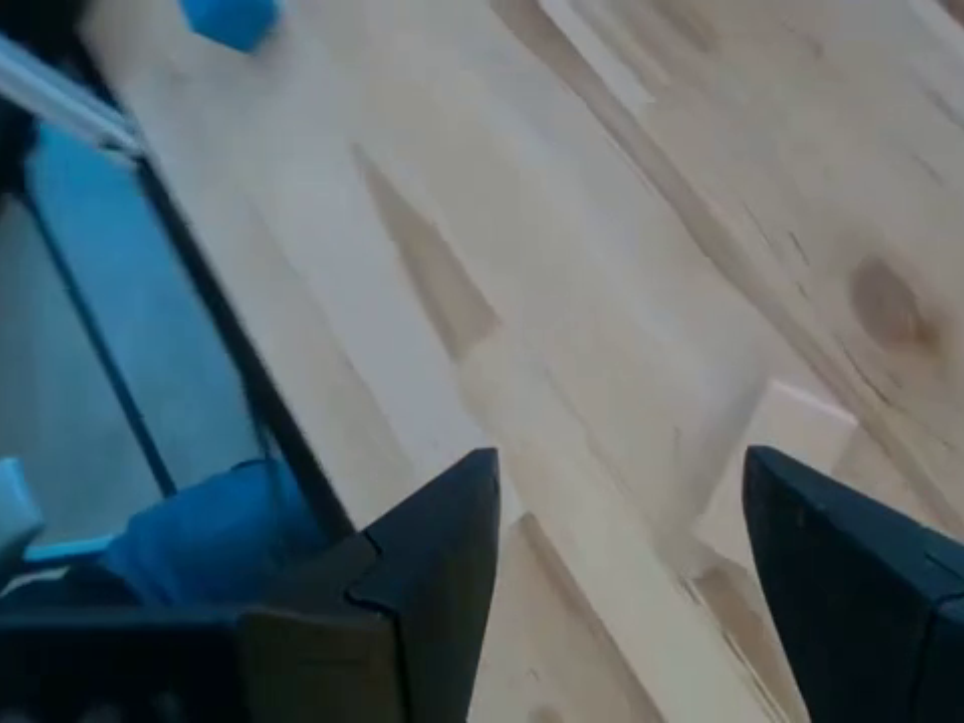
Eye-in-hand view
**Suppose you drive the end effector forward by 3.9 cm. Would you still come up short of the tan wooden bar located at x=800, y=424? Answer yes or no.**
Yes

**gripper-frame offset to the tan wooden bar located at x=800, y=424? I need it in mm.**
62 mm to the right, then 34 mm down, then 89 mm forward

